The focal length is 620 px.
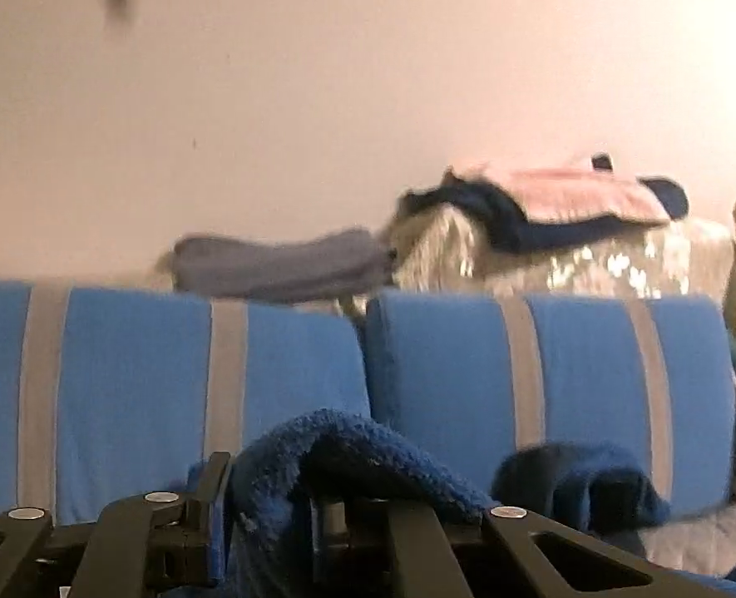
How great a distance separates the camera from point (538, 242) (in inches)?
33.91

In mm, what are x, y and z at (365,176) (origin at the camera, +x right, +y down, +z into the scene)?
(-2, -205, 1027)

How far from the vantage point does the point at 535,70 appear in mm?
1089

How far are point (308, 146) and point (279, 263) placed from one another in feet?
0.854

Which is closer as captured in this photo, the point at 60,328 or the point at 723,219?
the point at 60,328

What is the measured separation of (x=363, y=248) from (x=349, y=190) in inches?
7.24

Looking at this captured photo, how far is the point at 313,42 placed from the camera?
0.993m

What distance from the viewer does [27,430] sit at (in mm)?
552

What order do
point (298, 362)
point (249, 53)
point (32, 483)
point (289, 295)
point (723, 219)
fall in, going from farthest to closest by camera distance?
point (723, 219) > point (249, 53) > point (289, 295) > point (298, 362) > point (32, 483)

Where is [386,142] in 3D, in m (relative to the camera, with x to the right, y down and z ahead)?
(0.035, -0.266, 1.032)

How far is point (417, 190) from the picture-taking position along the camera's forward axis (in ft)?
3.427

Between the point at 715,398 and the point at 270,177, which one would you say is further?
the point at 270,177

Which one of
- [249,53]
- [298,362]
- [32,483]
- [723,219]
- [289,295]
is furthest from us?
[723,219]

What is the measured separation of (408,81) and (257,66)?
0.262m

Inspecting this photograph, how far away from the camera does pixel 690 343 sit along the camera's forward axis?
82.1cm

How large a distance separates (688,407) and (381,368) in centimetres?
45.4

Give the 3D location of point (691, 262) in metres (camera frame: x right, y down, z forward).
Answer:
(0.569, -0.068, 0.973)

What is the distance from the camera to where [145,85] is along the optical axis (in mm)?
935

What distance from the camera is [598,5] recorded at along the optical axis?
1.113 m

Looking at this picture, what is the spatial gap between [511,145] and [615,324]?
0.425 meters

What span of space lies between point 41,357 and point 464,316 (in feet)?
1.639

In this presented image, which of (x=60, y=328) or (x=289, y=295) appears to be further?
(x=289, y=295)

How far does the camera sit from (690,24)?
46.07 inches
